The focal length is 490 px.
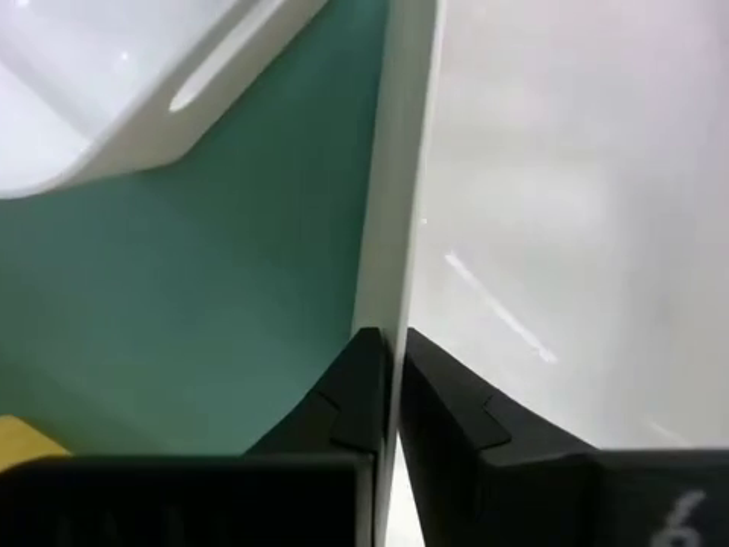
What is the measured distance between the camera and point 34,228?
6.92 inches

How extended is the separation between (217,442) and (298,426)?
0.470 ft

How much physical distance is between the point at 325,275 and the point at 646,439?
0.13m

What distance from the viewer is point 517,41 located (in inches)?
6.29

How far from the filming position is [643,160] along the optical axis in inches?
6.68

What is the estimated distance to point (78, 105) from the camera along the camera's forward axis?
0.17 meters

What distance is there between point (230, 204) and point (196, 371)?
6.5cm

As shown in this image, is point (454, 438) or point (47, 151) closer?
point (454, 438)

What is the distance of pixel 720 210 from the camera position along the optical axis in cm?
17.4

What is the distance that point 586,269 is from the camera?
176 mm

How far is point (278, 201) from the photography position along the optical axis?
180 mm

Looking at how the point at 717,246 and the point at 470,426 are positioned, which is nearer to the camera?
the point at 470,426

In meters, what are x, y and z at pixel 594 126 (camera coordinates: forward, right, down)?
(0.167, 0.077, -0.049)

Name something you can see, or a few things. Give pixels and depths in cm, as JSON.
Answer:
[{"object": "green mat", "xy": [172, 289], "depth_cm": 18.2}, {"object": "white rectangular plastic basket", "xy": [628, 228], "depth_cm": 17.4}]

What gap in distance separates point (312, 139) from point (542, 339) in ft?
0.36

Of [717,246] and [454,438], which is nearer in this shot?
[454,438]

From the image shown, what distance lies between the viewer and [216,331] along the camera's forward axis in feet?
0.61

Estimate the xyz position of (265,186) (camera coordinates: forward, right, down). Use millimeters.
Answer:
(179, -36, -32)
